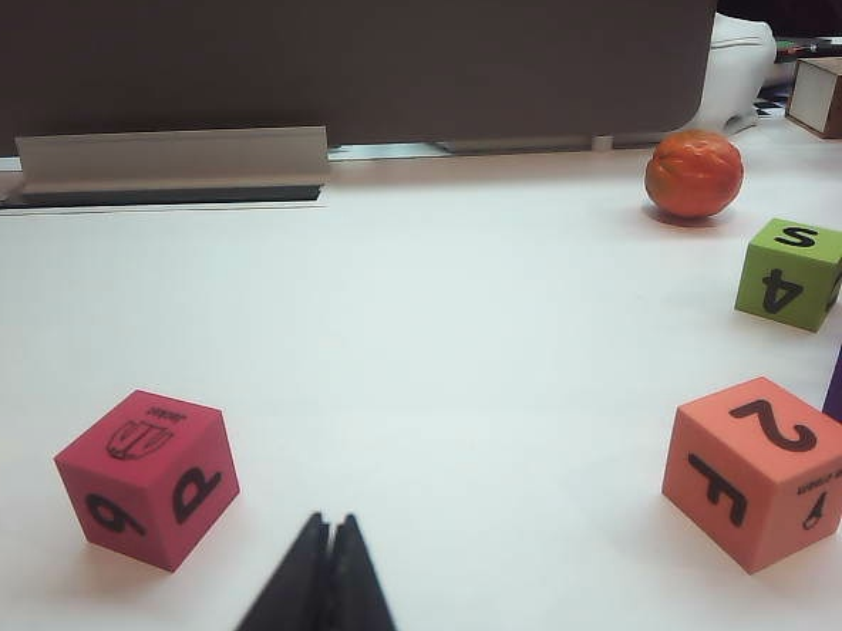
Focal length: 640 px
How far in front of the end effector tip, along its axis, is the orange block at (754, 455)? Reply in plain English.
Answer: 122 mm in the pointing direction.
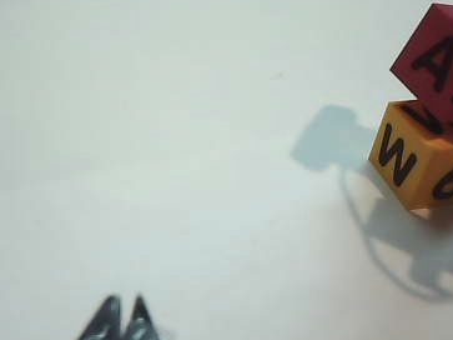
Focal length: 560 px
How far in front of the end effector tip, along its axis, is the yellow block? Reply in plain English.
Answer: 211 mm in the pointing direction.
